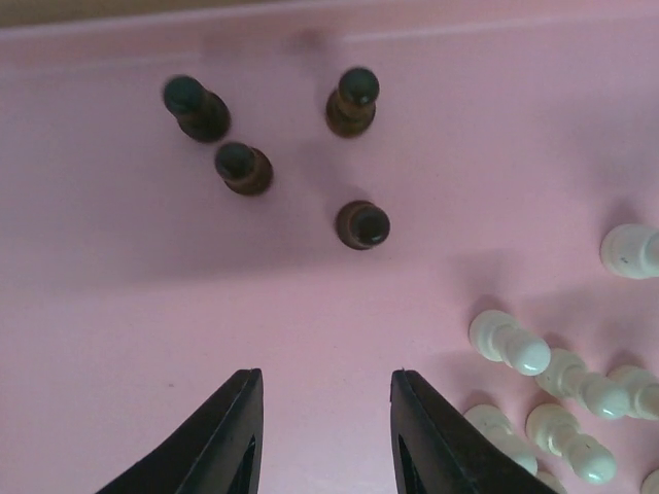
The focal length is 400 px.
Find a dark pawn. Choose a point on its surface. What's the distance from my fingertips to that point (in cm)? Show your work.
Where the fingertips would meet: at (328, 394), depth ≈ 9.5 cm
Dark pawn: at (202, 115), depth ≈ 10.9 cm
Ahead = object depth - fingertip depth = 10.9 - 9.5 = 1.4 cm
Right of the fingertips ≈ -3.4 cm
Down from the fingertips ≈ -7.1 cm
Distance = √(ahead² + right² + down²) = √(1.4² + (-3.4)² + (-7.1)²) = 8.0 cm
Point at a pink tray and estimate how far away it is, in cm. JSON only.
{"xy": [151, 282], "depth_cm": 13.0}
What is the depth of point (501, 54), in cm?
13.1
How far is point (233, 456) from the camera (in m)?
0.071
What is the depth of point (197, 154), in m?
0.129
